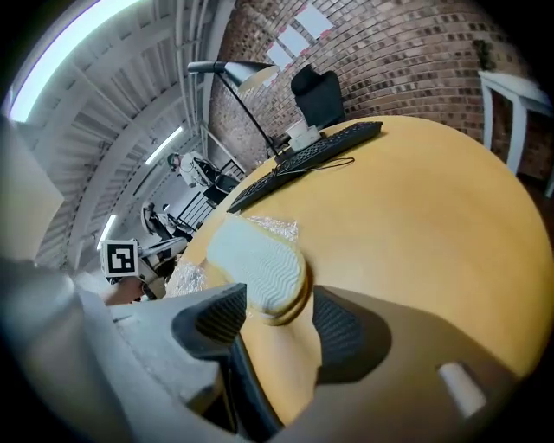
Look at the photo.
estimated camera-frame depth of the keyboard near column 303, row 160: 0.275 metres.
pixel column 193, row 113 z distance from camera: 2.569 metres.
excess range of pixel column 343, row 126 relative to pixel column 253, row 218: 0.053 metres.
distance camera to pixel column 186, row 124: 3.017 metres.
